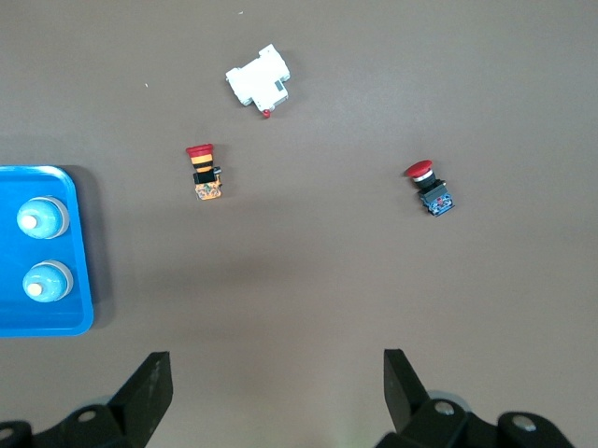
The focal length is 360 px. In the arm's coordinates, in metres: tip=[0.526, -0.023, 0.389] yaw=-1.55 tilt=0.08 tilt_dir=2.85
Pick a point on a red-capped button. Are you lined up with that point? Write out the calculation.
Red-capped button: pixel (422, 167)
Where the gripper would land: (297, 215)
Error right in the picture ≈ 0.179 m
Error up in the picture ≈ 0.070 m
Picture right, in the arm's axes = (cos(yaw), sin(yaw)) = (cos(-1.55), sin(-1.55)) = (0.021, -1.000)
Picture up, in the arm's axes = (-sin(yaw), cos(yaw)) = (1.000, 0.021)
Move = error right × picture right + error up × picture up = 0.179 × (0.021, -1.000) + 0.070 × (1.000, 0.021) = (0.074, -0.178) m
New position = tip + move = (0.526, -0.023) + (0.074, -0.178) = (0.600, -0.201) m
Length of the move = √(0.074² + (-0.178)²) = 0.193 m
Lined up (within 0.02 m)? 0.193 ≥ 0.02, so no
